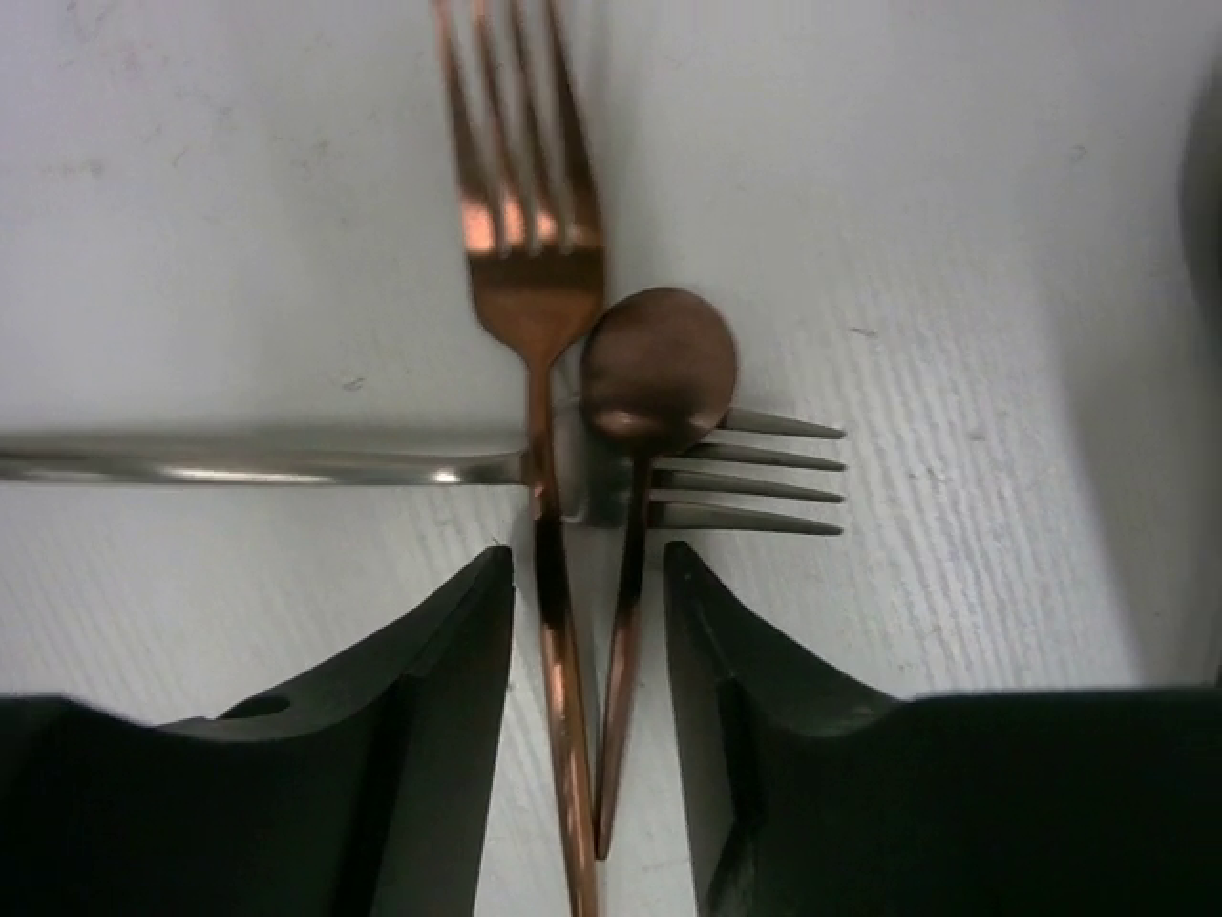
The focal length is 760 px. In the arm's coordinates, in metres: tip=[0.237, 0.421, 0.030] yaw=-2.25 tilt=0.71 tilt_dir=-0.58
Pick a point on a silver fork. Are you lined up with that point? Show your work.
Silver fork: pixel (596, 476)
Where the gripper would land, going straight down: (588, 560)
Offset right in the image ≈ 0.002 m
Offset up in the image ≈ 0.017 m
Image right, in the arm's axes = (cos(yaw), sin(yaw)) = (cos(-2.25), sin(-2.25)) = (-0.628, -0.778)
Image up, in the arm's axes = (-sin(yaw), cos(yaw)) = (0.778, -0.628)
Move = offset right × image right + offset up × image up = 0.002 × (-0.628, -0.778) + 0.017 × (0.778, -0.628) = (0.012, -0.012) m
Target = tip + move = (0.237, 0.421) + (0.012, -0.012) = (0.249, 0.409) m
Length of the move = √(0.012² + (-0.012)²) = 0.017 m
Lined up (within 0.02 m)? 0.017 < 0.02, so yes
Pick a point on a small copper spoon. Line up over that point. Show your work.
Small copper spoon: pixel (659, 362)
Where the gripper would land, going straight down: (588, 560)
Offset right in the image ≈ 0.014 m
Offset up in the image ≈ 0.040 m
Image right, in the arm's axes = (cos(yaw), sin(yaw)) = (cos(-2.25), sin(-2.25)) = (-0.628, -0.778)
Image up, in the arm's axes = (-sin(yaw), cos(yaw)) = (0.778, -0.628)
Move = offset right × image right + offset up × image up = 0.014 × (-0.628, -0.778) + 0.040 × (0.778, -0.628) = (0.022, -0.036) m
Target = tip + move = (0.237, 0.421) + (0.022, -0.036) = (0.259, 0.385) m
Length of the move = √(0.022² + (-0.036)²) = 0.042 m
Lined up to begin with (within 0.02 m)? 0.042 ≥ 0.02, so no
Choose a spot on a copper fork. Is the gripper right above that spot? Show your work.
Copper fork: pixel (531, 224)
Where the gripper would land, going straight down: (588, 560)
Offset right in the image ≈ -0.008 m
Offset up in the image ≈ 0.064 m
Image right, in the arm's axes = (cos(yaw), sin(yaw)) = (cos(-2.25), sin(-2.25)) = (-0.628, -0.778)
Image up, in the arm's axes = (-sin(yaw), cos(yaw)) = (0.778, -0.628)
Move = offset right × image right + offset up × image up = -0.008 × (-0.628, -0.778) + 0.064 × (0.778, -0.628) = (0.055, -0.034) m
Target = tip + move = (0.237, 0.421) + (0.055, -0.034) = (0.292, 0.387) m
Length of the move = √(0.055² + (-0.034)²) = 0.065 m
Lined up (within 0.02 m)? 0.065 ≥ 0.02, so no
